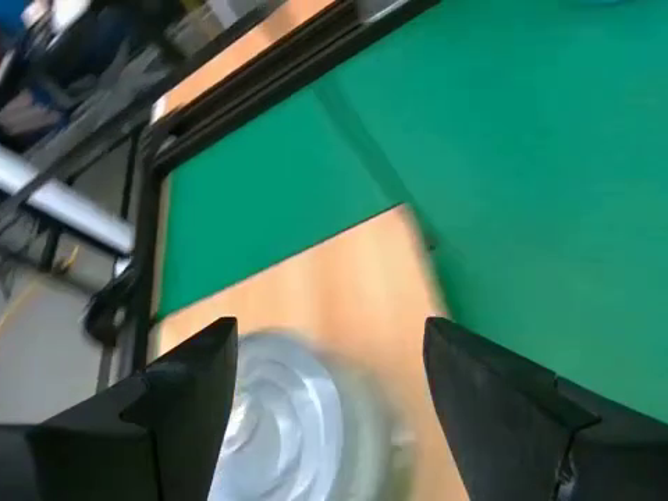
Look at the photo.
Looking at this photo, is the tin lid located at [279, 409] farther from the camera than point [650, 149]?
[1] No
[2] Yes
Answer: 1
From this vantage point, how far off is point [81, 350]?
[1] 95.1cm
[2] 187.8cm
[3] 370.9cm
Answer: 2
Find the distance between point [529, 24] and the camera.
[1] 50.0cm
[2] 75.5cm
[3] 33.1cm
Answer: 3
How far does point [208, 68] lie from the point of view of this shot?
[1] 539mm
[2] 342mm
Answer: 1
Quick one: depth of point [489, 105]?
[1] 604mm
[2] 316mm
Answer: 2
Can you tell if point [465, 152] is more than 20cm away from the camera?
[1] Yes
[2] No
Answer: 1
